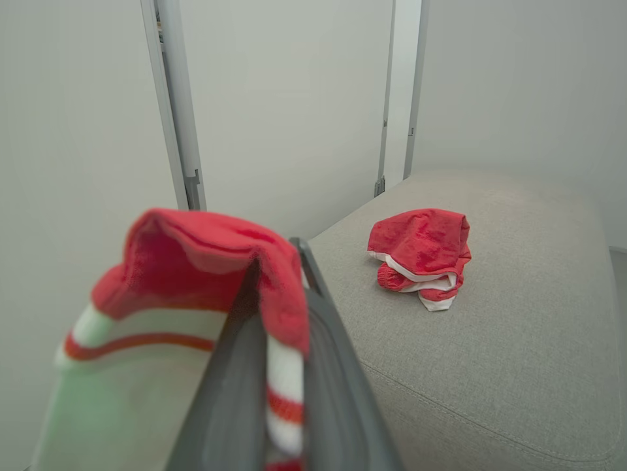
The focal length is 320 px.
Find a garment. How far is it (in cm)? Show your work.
Position in the image: (419, 237)
Endpoints: (409, 291), (429, 208)
Apparent span = √((429 − 409)² + (291 − 208)²) = 85 px
Real span ≈ 13.0 cm
Distance = focal length × real span / apparent span = 320 × 13.0 / 85 = 48.9 cm
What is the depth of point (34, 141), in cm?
46.5
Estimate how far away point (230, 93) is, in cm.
73.7
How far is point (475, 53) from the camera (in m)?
1.16
